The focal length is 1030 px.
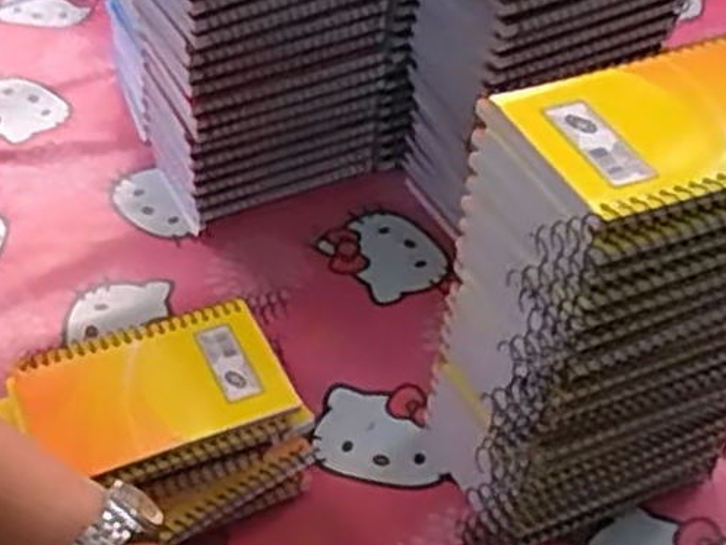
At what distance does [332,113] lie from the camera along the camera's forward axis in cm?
67.5

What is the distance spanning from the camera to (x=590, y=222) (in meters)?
0.381

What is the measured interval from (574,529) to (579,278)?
19.8cm

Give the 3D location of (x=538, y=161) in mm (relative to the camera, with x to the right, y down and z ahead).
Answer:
(66, -42, 409)

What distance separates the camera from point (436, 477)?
56.1cm

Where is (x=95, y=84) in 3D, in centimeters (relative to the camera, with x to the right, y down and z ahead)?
(-21.2, -14.7, 79.7)

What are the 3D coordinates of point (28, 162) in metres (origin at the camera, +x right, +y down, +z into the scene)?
(-0.242, -0.078, 0.721)

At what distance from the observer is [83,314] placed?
626 millimetres

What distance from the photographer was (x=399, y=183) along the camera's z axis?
2.420 ft

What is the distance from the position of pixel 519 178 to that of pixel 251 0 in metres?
0.232

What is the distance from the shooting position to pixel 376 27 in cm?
64.7

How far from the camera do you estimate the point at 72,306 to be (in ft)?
2.062

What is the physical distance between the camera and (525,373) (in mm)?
407

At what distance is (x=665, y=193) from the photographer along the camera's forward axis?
0.390m

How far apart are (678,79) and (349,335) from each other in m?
0.253
